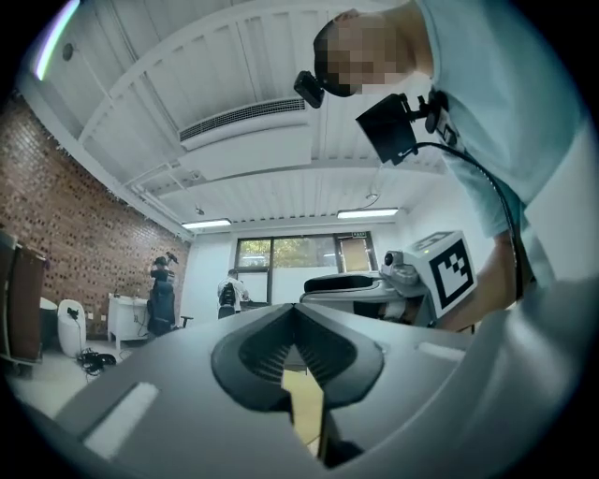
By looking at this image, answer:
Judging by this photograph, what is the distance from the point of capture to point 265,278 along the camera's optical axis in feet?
10.586

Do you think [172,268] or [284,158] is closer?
[284,158]

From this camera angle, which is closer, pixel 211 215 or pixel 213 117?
pixel 213 117

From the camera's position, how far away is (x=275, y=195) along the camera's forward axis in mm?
2575

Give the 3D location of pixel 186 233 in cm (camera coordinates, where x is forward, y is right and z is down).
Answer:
(328.6, -304.0, -10.1)

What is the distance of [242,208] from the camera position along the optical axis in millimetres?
2900

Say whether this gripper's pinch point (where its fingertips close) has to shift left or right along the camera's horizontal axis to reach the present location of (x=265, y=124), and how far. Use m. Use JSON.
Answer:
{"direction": "left", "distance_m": 0.315}

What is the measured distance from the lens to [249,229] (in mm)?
3378

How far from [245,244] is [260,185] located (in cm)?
181.0

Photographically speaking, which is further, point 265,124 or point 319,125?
point 319,125

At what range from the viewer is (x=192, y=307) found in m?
2.846

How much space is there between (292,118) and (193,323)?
14.387ft

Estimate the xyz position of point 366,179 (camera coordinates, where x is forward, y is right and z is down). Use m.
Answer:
(2.219, 1.192, -1.012)

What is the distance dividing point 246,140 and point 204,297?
347.4 cm

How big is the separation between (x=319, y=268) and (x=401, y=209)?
2.517 meters

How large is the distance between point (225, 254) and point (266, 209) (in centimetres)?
160.3

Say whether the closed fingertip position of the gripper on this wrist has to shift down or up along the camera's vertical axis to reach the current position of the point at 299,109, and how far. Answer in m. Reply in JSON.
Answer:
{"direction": "up", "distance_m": 1.190}

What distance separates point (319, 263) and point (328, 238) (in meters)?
0.677

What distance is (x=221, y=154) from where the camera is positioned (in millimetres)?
1341

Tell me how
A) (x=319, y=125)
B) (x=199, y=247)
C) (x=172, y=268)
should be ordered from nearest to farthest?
1. (x=319, y=125)
2. (x=172, y=268)
3. (x=199, y=247)

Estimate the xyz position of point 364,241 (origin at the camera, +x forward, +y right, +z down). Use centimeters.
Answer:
(336.6, 168.1, 12.0)

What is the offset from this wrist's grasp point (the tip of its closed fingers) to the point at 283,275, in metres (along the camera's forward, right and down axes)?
(3.124, -0.355, 0.850)

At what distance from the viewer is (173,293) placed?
71.69 inches

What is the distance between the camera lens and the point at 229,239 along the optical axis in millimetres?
3493

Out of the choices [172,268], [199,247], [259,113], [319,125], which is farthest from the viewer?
[199,247]

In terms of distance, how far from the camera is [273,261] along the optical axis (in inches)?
132.81

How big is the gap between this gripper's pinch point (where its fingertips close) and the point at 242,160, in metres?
1.760
